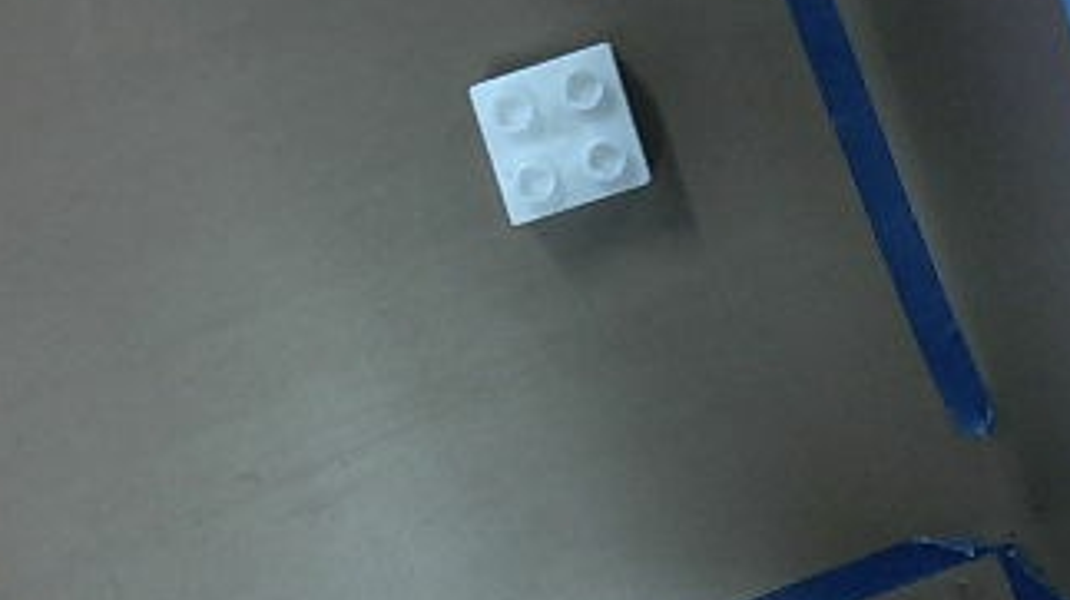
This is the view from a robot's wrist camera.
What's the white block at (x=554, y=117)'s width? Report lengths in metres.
0.032

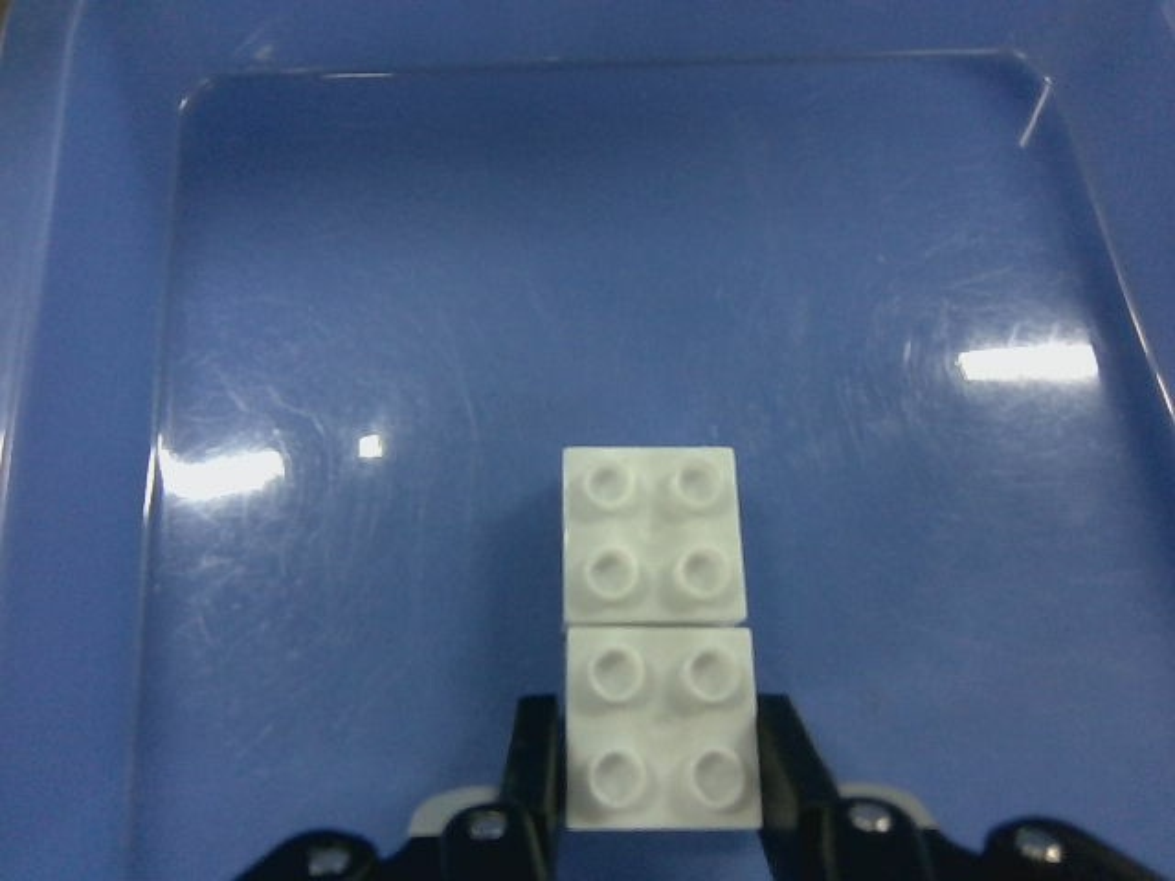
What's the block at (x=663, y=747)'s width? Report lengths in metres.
0.031

